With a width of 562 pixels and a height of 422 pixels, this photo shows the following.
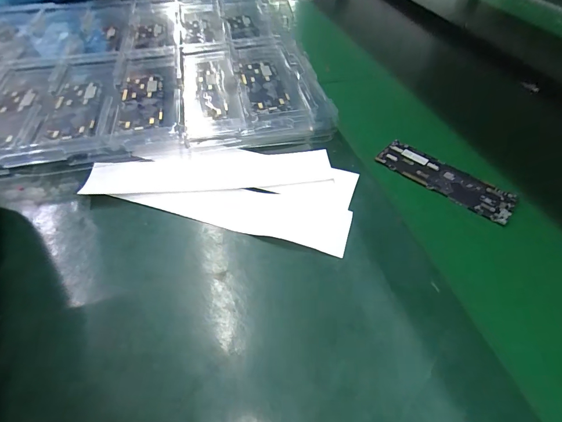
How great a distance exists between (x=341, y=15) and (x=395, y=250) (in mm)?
625

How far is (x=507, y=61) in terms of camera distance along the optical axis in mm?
515

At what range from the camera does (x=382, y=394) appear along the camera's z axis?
0.180m

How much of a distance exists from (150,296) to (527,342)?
0.280 meters

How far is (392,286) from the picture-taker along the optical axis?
8.60 inches

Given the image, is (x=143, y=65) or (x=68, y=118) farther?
(x=143, y=65)

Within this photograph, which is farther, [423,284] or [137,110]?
[137,110]

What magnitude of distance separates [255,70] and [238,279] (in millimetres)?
283

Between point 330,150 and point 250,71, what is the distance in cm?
16.8

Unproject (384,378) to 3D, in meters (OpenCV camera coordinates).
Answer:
(0.058, 0.095, 0.185)

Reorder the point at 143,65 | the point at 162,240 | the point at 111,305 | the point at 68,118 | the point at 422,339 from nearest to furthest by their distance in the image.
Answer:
the point at 422,339 < the point at 111,305 < the point at 162,240 < the point at 68,118 < the point at 143,65

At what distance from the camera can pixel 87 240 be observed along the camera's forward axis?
255mm

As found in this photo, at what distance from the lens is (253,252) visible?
9.57 inches

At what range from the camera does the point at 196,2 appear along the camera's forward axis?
55.1 cm

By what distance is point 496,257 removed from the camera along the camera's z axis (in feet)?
0.870

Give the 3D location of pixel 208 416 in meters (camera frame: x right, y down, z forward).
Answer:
(-0.038, 0.108, 0.171)

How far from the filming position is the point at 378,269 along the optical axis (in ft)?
0.747

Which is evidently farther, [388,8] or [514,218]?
[388,8]

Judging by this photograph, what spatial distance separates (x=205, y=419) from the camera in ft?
0.559

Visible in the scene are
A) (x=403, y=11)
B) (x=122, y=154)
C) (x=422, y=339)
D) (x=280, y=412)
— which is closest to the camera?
(x=280, y=412)

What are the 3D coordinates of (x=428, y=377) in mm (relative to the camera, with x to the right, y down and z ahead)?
(83, 93, 183)

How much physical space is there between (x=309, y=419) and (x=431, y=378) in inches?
2.82

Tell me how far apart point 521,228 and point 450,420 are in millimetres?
177
